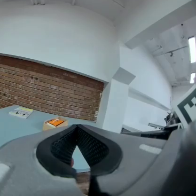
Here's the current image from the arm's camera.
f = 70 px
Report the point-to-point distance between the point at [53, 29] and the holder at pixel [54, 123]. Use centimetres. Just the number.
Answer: 129.1
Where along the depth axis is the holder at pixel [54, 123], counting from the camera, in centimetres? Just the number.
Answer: 45.5
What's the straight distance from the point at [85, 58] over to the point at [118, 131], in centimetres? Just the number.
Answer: 130.0
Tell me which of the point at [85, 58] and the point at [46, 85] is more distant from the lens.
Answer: point at [85, 58]
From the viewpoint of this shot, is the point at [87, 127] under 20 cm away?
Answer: yes
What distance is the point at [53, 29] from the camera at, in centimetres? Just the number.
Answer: 64.2
